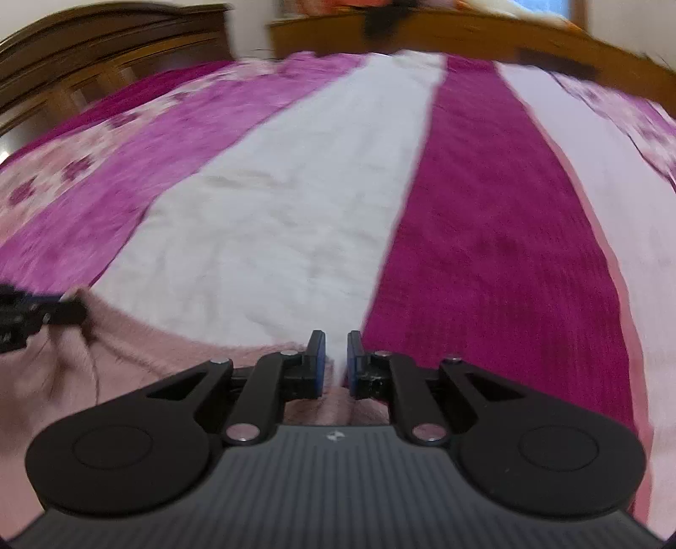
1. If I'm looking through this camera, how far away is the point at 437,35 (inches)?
59
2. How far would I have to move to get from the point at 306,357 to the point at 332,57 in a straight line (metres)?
1.19
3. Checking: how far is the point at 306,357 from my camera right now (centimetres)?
10
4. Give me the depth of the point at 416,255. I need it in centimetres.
23
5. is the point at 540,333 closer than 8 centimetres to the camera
No
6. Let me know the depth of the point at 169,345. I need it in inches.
7
